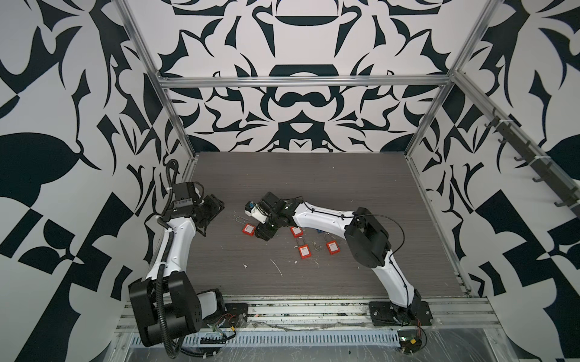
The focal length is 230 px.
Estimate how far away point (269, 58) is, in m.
0.91
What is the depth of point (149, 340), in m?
0.41
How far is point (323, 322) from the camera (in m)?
0.74
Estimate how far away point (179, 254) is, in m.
0.48
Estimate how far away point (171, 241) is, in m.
0.50
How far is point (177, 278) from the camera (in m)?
0.42
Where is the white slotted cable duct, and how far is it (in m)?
(273, 338), 0.715 m
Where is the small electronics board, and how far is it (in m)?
(410, 341), 0.714 m
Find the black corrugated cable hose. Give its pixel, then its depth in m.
(161, 221), 0.601 m
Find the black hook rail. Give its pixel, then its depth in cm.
(510, 134), 66.6 cm
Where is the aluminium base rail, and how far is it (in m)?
(405, 314), 0.651 m
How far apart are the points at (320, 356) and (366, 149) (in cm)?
97.3
